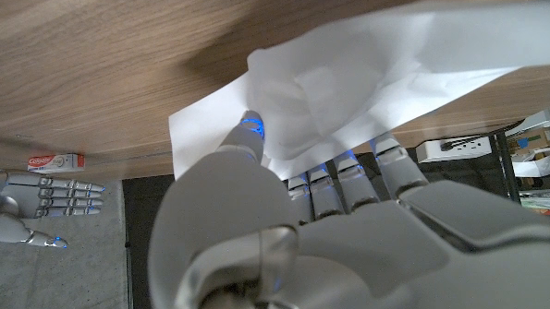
Operator: Give a pixel on any box, and its distance along the optical axis in millimetres. Return JSON.
Robot: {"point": [57, 160], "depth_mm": 542}
